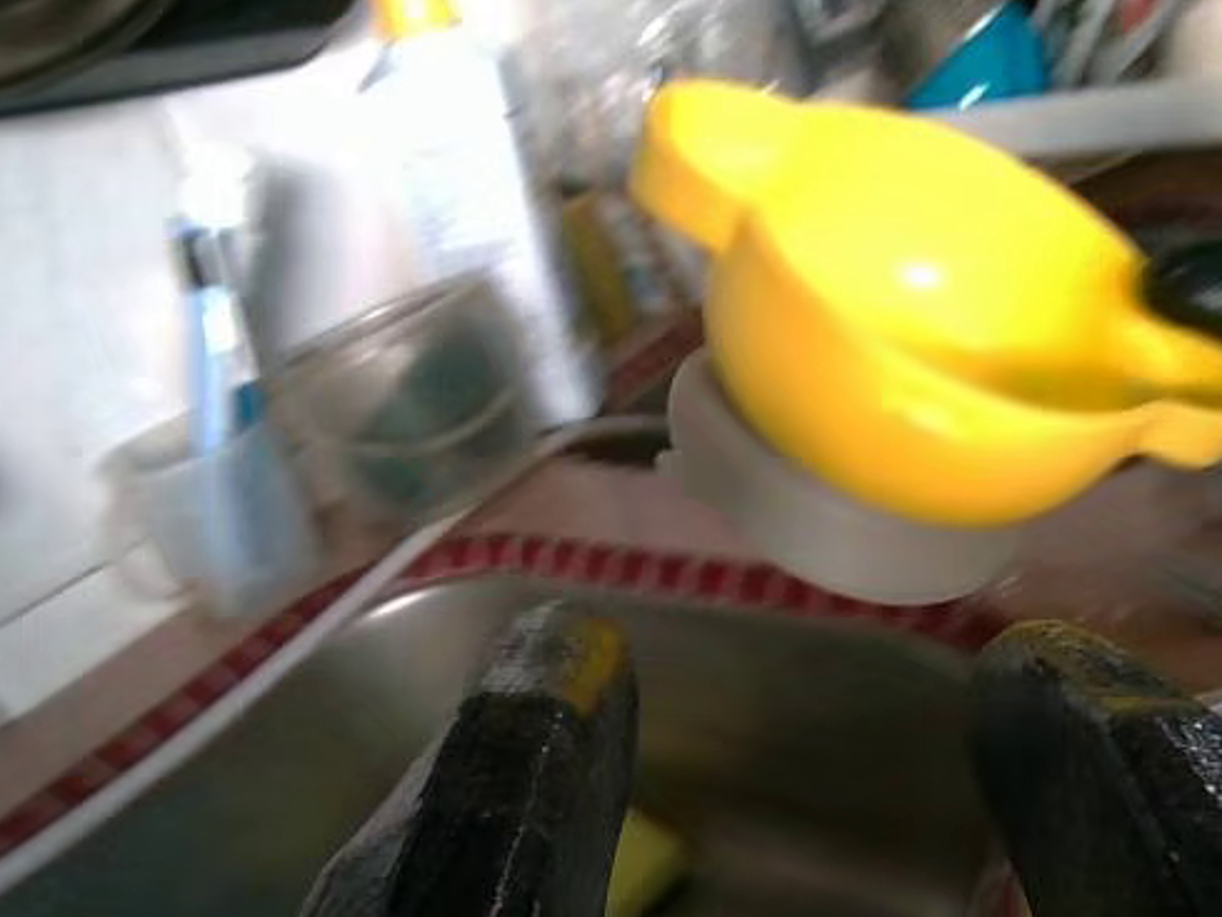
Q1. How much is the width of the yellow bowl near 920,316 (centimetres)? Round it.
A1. 14

